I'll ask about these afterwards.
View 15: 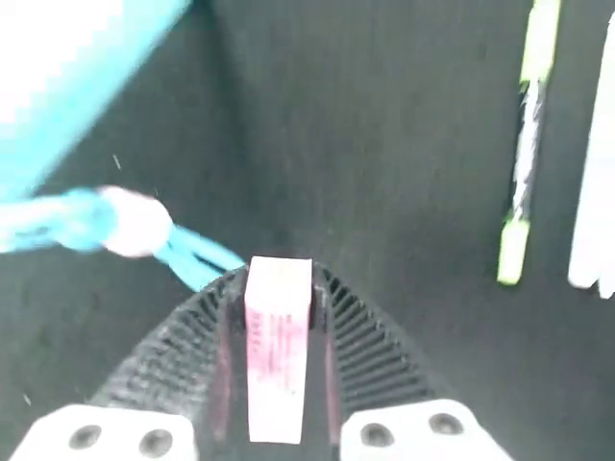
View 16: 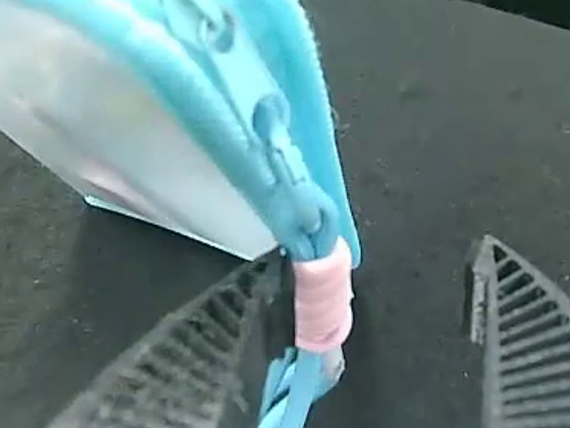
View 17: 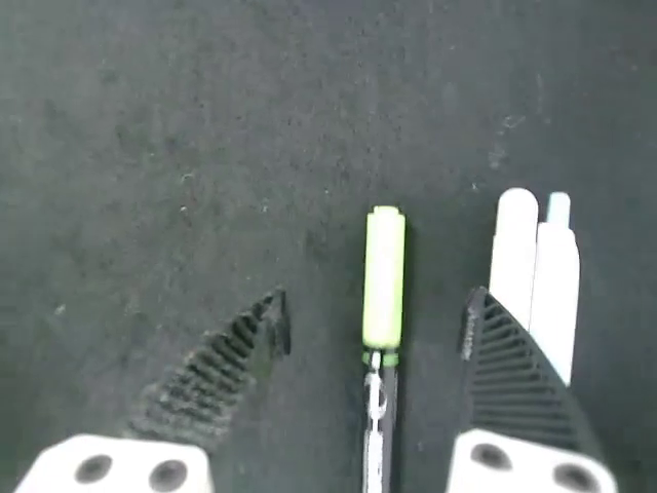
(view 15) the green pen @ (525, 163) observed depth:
217 mm
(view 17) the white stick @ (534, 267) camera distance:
143 mm
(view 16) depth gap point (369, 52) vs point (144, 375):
270 mm
